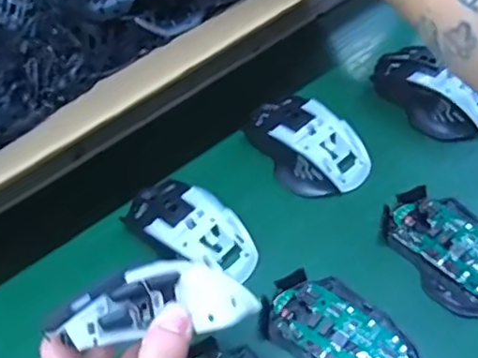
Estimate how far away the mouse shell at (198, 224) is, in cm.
43.9
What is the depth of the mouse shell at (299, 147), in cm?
47.1
